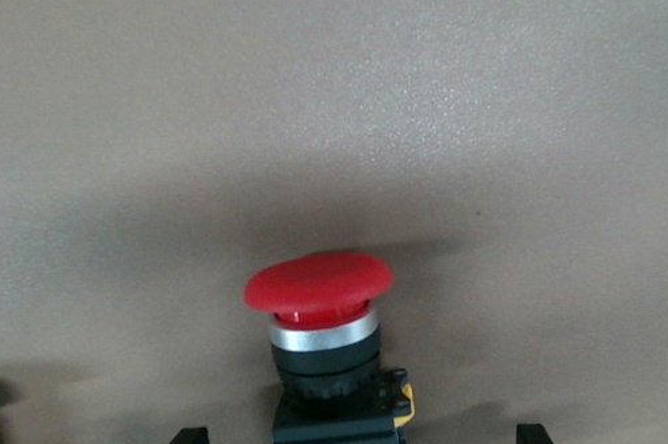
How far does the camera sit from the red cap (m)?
0.137 m.

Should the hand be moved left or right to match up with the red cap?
Left.

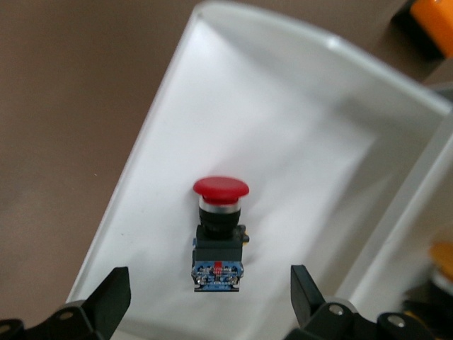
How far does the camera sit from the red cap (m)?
0.201 m.

